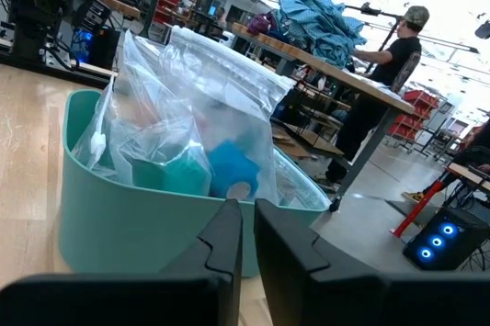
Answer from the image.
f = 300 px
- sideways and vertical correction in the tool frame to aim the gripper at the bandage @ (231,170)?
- right: 0.006 meters, then down: 0.061 meters
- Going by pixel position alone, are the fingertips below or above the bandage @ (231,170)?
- below
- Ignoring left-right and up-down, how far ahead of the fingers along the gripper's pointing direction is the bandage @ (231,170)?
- 0.195 meters
